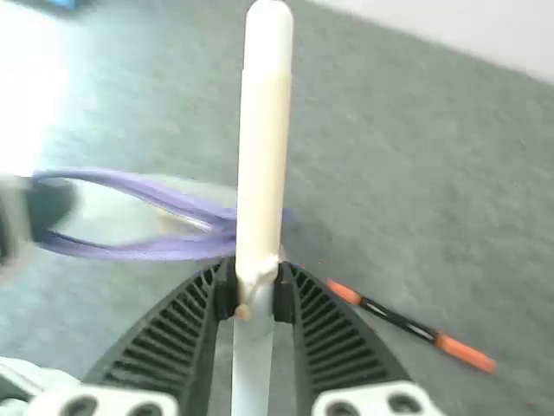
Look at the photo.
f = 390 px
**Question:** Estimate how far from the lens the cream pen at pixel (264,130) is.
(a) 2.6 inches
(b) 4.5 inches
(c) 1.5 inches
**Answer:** b

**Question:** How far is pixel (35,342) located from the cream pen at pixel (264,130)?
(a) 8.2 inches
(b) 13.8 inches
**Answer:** b

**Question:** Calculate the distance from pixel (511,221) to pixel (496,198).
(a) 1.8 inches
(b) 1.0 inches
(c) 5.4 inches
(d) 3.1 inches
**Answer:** b

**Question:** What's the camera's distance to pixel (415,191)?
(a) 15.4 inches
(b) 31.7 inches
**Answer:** a

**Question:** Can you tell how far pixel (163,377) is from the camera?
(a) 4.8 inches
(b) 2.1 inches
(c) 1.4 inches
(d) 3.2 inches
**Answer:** d

